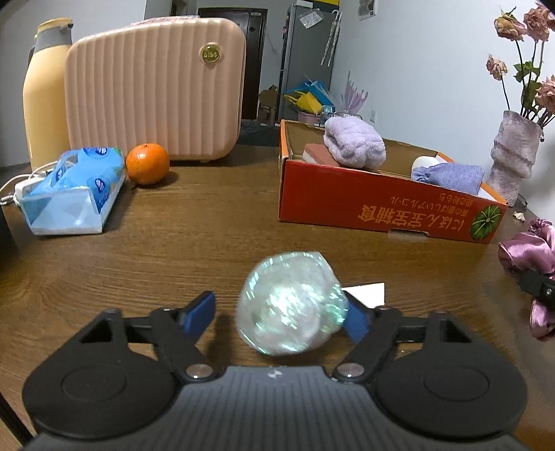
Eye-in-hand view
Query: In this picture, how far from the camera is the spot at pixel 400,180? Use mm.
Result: 244 mm
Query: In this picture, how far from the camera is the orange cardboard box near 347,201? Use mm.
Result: 263 mm
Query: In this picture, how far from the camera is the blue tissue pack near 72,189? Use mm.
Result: 193 mm
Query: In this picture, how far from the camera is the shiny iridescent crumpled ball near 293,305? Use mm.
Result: 120 mm
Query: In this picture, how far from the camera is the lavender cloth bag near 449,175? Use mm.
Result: 346 mm
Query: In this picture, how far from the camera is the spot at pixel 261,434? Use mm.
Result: 39 mm
